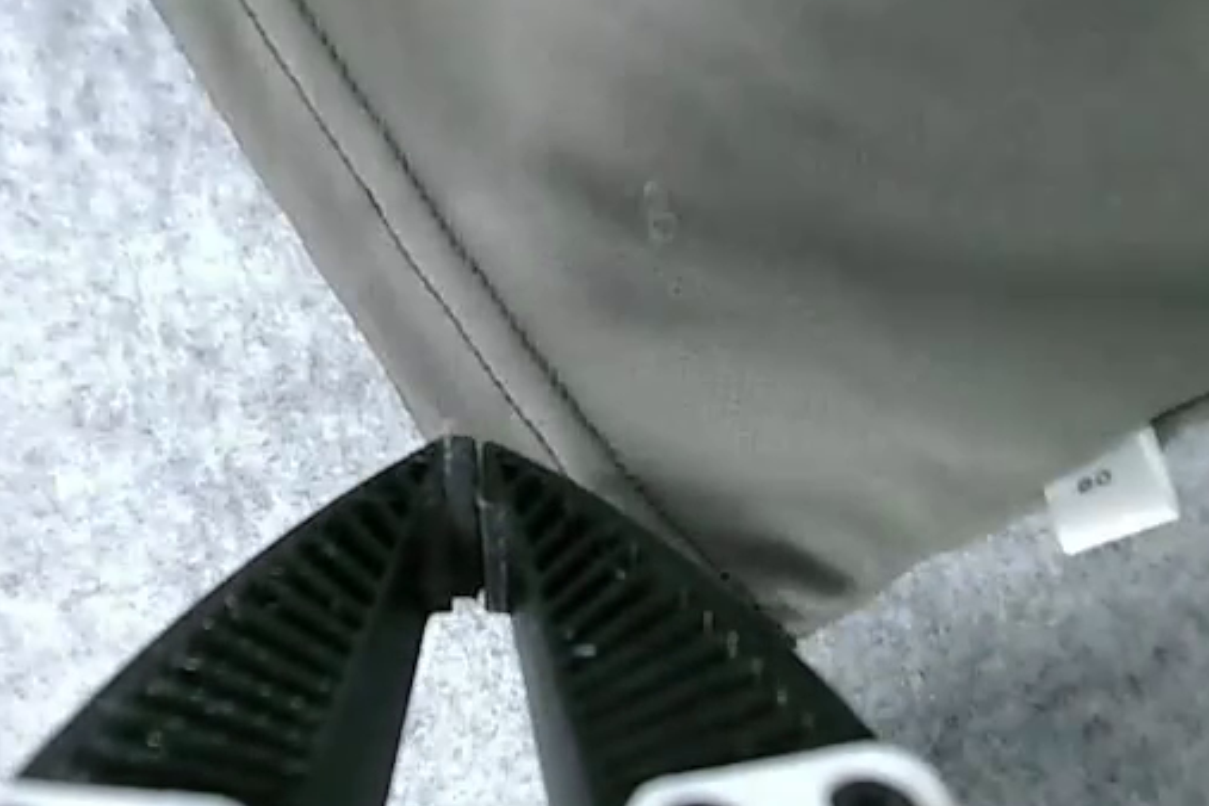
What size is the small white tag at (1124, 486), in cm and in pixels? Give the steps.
Actual size ≈ 1.6 cm
Edge pixels: (1053, 510), (1166, 472)
Size in pixels = √((1166 − 1053)² + (510 − 472)²) = 119 px
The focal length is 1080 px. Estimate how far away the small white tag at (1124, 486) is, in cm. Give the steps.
Depth = focal length × actual size / size in pixels = 1080 × 1.6 / 119 = 14.5 cm
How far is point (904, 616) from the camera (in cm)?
16.1
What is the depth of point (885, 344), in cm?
14.3
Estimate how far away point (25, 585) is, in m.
0.180
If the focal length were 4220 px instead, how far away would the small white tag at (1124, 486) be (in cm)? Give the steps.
Depth = focal length × actual size / size in pixels = 4220 × 1.6 / 119 = 56.7 cm
